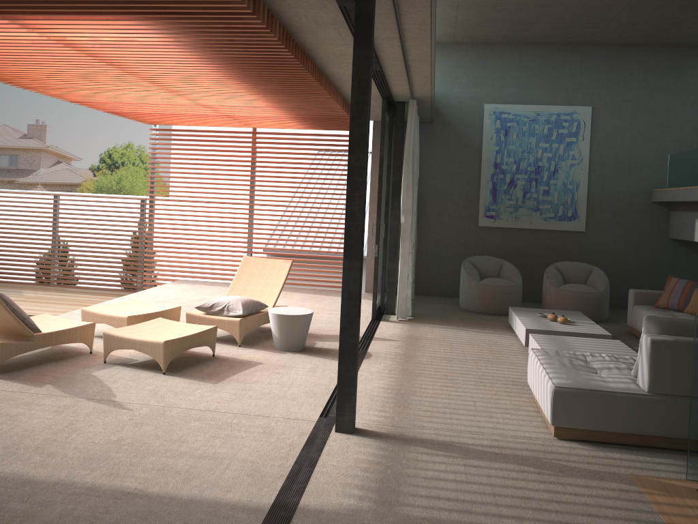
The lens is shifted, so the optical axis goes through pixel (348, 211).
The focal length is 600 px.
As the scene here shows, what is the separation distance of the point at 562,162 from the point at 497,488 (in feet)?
24.7

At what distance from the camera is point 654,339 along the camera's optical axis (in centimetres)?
395

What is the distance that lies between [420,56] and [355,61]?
193 centimetres

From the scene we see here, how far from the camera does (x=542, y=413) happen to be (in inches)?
177

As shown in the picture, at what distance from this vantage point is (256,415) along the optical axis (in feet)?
14.1

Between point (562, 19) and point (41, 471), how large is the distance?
830cm

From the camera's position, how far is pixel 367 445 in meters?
3.83

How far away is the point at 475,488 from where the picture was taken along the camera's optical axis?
10.9ft

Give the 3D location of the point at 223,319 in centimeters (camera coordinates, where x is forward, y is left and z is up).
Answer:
(629, 131, -113)

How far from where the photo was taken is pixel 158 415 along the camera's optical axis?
4.23 m

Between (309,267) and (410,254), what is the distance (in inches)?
232

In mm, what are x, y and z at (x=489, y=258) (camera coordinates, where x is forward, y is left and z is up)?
(9391, -2194, -740)

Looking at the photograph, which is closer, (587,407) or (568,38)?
(587,407)

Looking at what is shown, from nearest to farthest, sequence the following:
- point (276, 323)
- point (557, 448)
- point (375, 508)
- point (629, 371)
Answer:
point (375, 508)
point (557, 448)
point (629, 371)
point (276, 323)

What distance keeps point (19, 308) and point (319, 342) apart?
2.96m

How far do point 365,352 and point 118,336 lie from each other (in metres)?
2.39

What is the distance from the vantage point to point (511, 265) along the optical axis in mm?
9311

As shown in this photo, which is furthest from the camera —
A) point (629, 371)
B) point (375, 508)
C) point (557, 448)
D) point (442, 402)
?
point (442, 402)

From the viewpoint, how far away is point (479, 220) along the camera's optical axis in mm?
10123

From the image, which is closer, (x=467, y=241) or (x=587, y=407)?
(x=587, y=407)

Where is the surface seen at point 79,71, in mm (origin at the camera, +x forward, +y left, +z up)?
(6271, 2806, 1457)

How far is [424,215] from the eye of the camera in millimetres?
10279

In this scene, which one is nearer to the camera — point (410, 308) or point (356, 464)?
point (356, 464)
